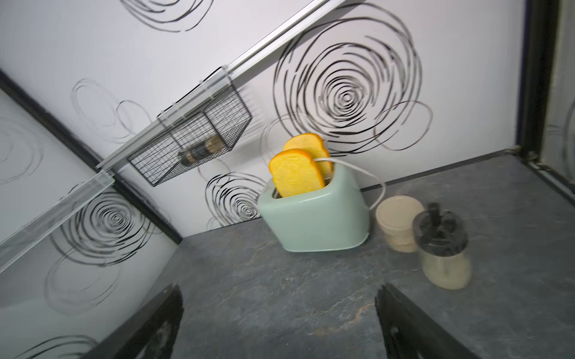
Centering the tool tip on the lid located at (440,233) calls for a sideways translation of 21.3 cm right.
